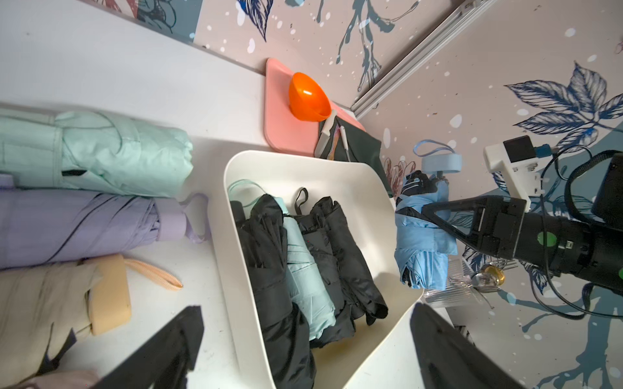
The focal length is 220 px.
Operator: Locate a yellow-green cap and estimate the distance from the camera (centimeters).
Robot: not in frame
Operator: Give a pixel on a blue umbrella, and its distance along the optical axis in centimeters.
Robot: (421, 236), 31.0 centimeters
